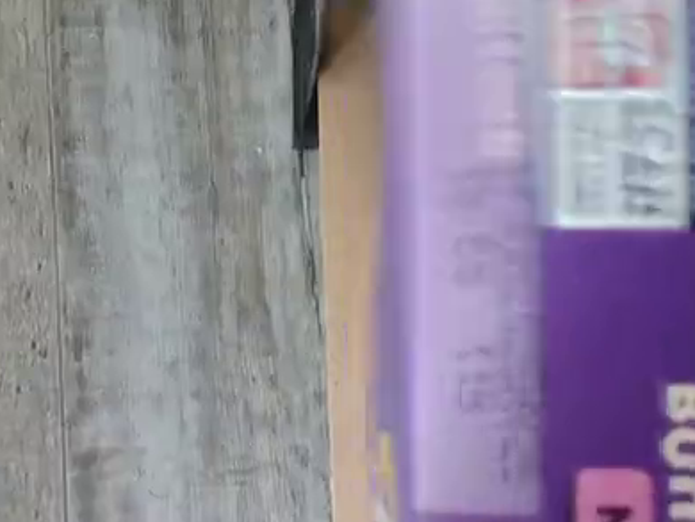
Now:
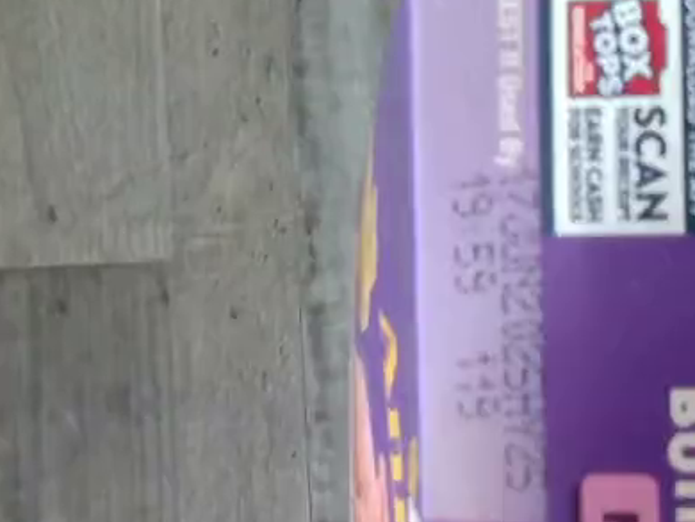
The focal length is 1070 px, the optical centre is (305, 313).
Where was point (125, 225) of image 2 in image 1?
out of view
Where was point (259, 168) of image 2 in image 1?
[11, 272]
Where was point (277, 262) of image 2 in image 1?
[33, 396]
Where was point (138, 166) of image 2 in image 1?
out of view
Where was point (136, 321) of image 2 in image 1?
out of view
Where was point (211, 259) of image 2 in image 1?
out of view
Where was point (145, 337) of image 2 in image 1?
out of view
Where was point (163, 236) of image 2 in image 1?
out of view
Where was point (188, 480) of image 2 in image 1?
out of view
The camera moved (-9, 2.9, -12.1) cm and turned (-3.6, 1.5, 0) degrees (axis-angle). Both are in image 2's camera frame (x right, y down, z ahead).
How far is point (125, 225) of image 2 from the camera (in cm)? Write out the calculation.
Match in image 1: out of view, so can't triangulate
Estimated depth ≈ 48.6 cm
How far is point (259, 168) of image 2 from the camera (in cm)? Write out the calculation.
Match in image 1: (11, 272)
Lens distortion: small
With the camera's turn undone = (11, 272) rotated by (3.6, -1.5, 0) degrees = (-21, 204)
Parallax in x = -21 - 259 = -280 px
Pixels from centre = -21 - 305 = -326 px
Depth = (focal length × move right - pixels from centre × move ahead) / parallax = (1070 × (-9) - (-326) × (-12.1)) / (-280) = (-9630 - 3944.6) / (-280) = -13574.6 / (-280) = 48.5 cm
